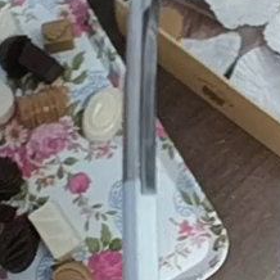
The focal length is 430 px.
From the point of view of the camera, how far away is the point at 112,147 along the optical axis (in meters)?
0.291

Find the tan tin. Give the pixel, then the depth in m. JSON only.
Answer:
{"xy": [217, 98], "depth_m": 0.283}

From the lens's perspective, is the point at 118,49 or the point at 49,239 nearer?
the point at 49,239

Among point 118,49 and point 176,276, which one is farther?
point 118,49

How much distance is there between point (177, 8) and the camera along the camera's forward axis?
299mm

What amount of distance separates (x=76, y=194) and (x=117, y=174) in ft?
0.100

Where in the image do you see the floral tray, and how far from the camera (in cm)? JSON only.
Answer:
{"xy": [180, 226], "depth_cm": 27.7}

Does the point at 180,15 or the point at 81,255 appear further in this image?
the point at 180,15

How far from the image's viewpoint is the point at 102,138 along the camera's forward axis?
0.285m

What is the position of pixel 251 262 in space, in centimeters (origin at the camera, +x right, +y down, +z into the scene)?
(7.1, 8.2, 27.2)

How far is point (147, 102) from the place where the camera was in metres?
0.077

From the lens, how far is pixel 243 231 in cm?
27.8

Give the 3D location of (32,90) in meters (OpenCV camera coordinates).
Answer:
(-0.077, -0.034, 0.302)

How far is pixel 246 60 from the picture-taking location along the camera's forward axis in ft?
0.976

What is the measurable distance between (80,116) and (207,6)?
115 millimetres

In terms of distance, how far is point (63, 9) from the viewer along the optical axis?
321 millimetres

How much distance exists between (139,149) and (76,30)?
25.8cm

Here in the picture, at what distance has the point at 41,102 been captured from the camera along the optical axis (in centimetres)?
27.9
